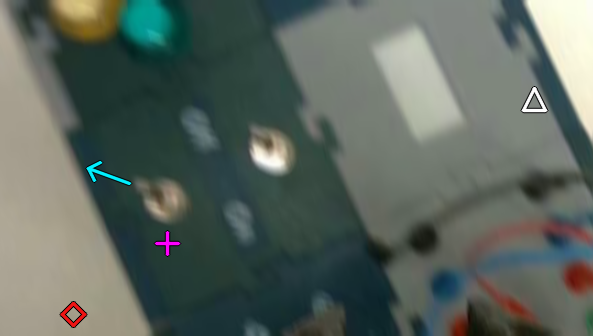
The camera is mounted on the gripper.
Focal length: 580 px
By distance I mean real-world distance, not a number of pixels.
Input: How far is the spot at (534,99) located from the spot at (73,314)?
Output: 29.3 centimetres.
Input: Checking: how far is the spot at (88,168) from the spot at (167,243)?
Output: 5.1 centimetres.
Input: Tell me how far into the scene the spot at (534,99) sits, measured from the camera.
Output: 25.4 centimetres.
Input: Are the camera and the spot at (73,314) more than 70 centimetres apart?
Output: No.
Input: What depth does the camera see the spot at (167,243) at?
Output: 27.2 centimetres.
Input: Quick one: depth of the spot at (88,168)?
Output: 28.2 centimetres.
